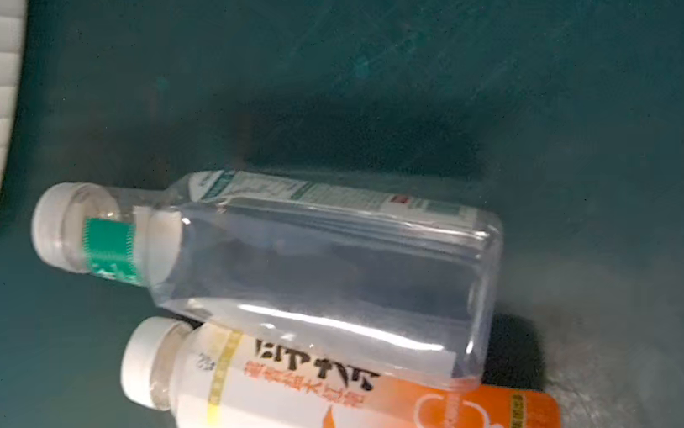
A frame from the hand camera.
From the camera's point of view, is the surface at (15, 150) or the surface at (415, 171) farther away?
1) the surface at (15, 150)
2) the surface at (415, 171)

1)

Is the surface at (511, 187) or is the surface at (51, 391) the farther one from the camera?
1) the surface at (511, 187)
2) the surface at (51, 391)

2)

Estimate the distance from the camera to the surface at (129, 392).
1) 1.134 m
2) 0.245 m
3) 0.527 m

2)

